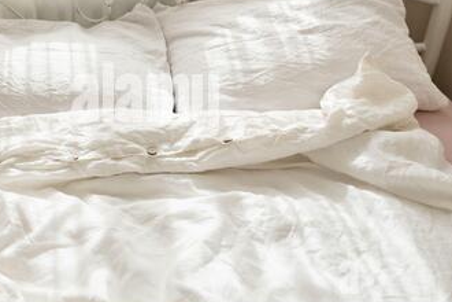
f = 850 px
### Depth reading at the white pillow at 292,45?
Estimated at 7.4 feet.

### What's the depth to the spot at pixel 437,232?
6.1 feet from the camera.

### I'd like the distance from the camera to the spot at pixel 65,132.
The depth is 6.8 feet.

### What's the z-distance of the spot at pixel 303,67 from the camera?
The camera is 7.3 feet from the spot at pixel 303,67.

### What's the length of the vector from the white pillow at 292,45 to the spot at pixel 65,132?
approx 2.2 feet

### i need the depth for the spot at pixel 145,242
The camera is 6.1 feet from the spot at pixel 145,242.

